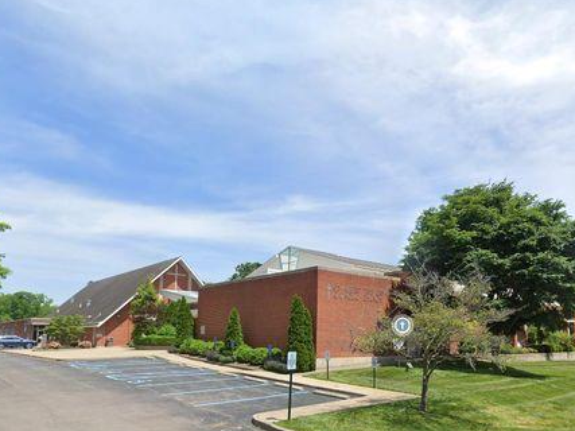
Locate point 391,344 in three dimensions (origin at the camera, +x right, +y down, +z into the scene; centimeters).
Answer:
(335, 415, 1977)

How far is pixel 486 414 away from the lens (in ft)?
67.0

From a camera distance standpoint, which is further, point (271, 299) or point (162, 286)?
point (162, 286)

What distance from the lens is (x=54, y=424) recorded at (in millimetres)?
16110

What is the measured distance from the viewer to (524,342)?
1889 inches

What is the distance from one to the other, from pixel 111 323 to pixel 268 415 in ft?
130

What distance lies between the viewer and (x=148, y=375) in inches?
1134

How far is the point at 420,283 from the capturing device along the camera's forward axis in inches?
798

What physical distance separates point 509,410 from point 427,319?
5.99 m

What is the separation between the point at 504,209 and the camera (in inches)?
1389

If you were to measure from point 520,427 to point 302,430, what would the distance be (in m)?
7.65

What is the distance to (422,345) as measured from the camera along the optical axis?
19.2 m

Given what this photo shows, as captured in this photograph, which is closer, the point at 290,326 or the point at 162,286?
the point at 290,326

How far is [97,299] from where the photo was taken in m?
63.7

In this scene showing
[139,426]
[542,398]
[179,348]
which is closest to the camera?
[139,426]

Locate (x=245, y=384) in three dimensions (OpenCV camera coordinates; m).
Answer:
(-1.72, 7.03, 25.87)

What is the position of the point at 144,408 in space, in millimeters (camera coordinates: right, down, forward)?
(-4343, 5902, 19193)

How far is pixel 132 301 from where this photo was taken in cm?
5375

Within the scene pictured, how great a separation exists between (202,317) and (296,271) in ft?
41.4

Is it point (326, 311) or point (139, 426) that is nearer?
point (139, 426)

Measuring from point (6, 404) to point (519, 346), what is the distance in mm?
37974

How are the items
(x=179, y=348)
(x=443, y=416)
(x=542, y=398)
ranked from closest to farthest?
(x=443, y=416) → (x=542, y=398) → (x=179, y=348)

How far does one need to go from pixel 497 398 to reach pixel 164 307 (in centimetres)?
3391
